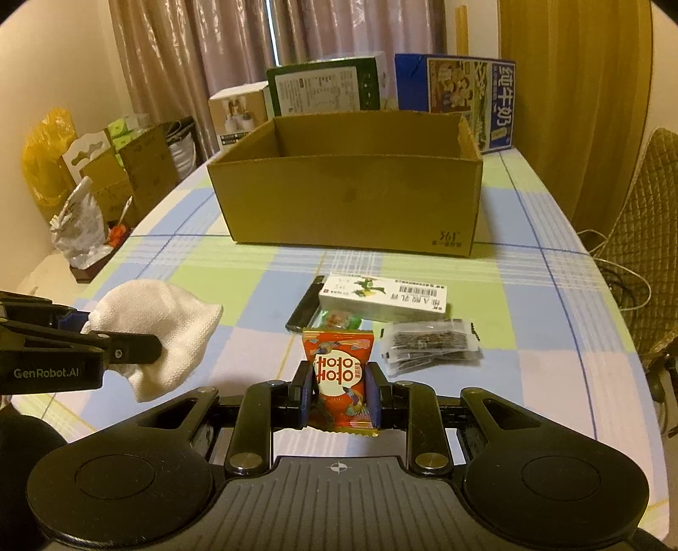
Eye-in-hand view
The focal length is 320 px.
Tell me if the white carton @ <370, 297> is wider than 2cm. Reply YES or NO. YES.
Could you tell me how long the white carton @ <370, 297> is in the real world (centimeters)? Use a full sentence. The actual length of the white carton @ <370, 297> is close to 12.6cm.
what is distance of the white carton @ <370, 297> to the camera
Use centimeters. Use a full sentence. From where the picture was taken, the white carton @ <370, 297> is about 31.2cm away.
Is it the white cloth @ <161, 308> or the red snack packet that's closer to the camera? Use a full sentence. Looking at the white cloth @ <161, 308> and the red snack packet, what sits nearer the lens is the red snack packet.
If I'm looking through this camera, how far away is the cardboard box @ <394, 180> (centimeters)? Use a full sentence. The photo places the cardboard box @ <394, 180> at a depth of 32.8cm.
